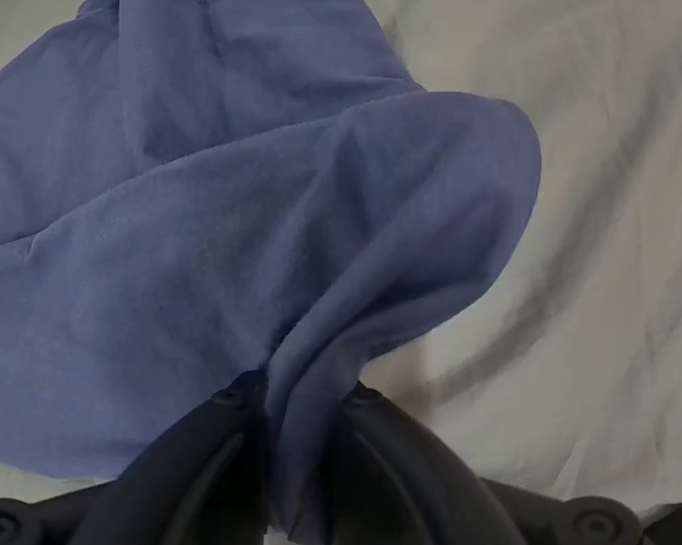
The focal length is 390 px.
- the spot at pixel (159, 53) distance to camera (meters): 0.163
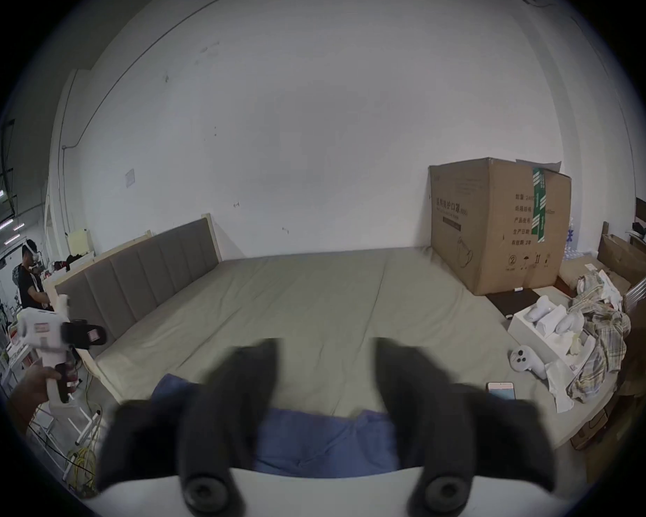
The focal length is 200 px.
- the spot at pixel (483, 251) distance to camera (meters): 0.543
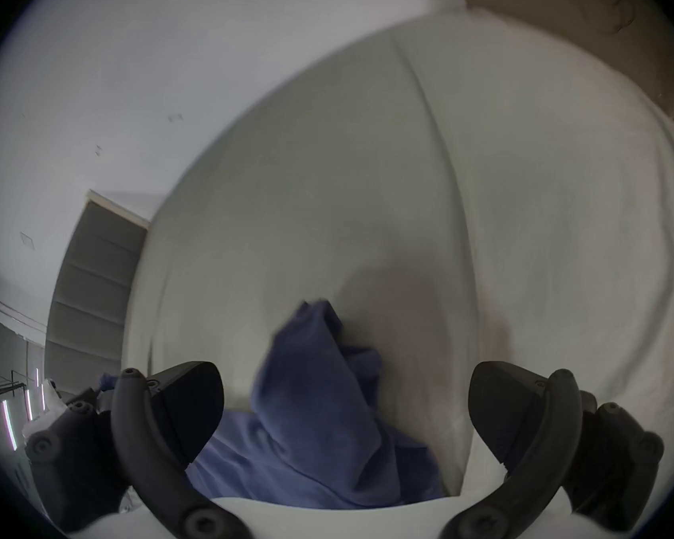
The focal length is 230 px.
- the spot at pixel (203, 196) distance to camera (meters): 0.365
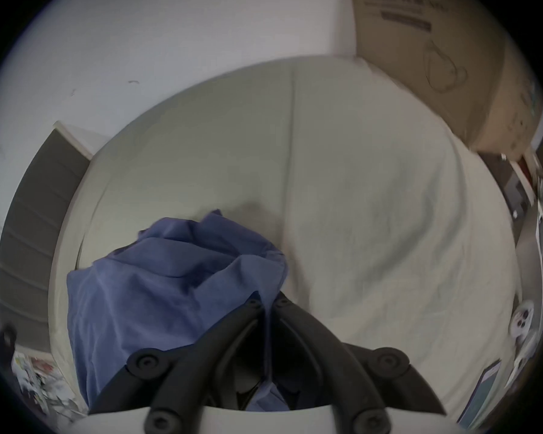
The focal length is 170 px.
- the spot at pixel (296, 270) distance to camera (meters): 0.146
